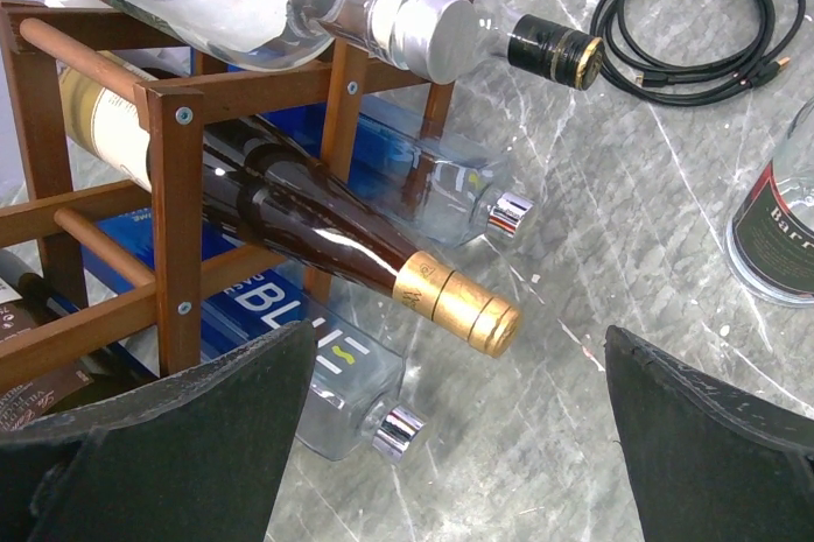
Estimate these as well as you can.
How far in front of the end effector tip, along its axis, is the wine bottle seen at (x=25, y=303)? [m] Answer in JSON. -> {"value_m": 0.074}
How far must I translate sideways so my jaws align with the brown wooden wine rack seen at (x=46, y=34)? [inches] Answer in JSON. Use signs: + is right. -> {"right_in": -8.0}
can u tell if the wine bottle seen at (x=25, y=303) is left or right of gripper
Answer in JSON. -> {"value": "left"}
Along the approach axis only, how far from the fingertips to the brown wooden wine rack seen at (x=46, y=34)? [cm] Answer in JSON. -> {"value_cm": 15.8}
